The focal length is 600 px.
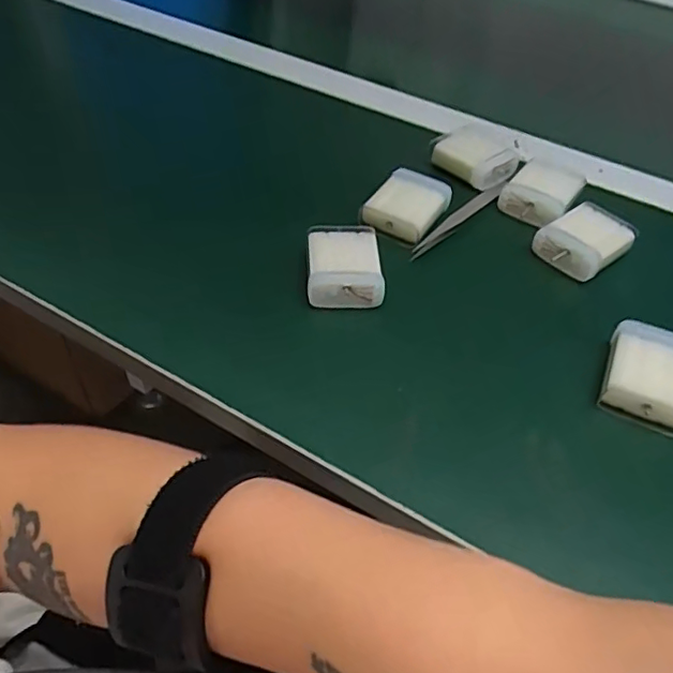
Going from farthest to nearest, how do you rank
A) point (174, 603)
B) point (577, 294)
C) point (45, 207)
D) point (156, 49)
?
point (45, 207), point (156, 49), point (577, 294), point (174, 603)

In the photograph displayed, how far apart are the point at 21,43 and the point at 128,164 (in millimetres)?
191

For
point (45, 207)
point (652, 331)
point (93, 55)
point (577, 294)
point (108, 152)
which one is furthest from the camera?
point (45, 207)

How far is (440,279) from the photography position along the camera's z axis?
15.69 inches

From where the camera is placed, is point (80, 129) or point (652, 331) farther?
point (80, 129)

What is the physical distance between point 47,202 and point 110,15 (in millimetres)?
443

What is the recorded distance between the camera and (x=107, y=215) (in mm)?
919

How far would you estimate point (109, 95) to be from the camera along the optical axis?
69.7 cm

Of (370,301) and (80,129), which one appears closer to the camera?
(370,301)

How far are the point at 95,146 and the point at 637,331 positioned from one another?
2.396 feet

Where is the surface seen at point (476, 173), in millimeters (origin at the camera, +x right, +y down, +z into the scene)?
(97, -113, 415)

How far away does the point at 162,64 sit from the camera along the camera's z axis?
60.3 centimetres

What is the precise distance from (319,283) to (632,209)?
22.6 centimetres

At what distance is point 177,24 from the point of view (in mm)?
568

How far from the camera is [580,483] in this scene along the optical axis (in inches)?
11.08

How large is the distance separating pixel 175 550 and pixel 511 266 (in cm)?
28.2

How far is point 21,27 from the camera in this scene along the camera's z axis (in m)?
0.636

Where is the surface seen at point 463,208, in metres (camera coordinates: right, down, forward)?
(0.083, -0.084, 0.393)

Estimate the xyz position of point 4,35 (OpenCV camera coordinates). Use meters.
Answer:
(-0.361, -0.327, 0.654)

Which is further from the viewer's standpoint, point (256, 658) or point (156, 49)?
point (156, 49)

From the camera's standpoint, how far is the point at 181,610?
0.555ft

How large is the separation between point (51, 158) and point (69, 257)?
0.744 ft

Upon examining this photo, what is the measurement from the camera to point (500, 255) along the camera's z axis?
388mm
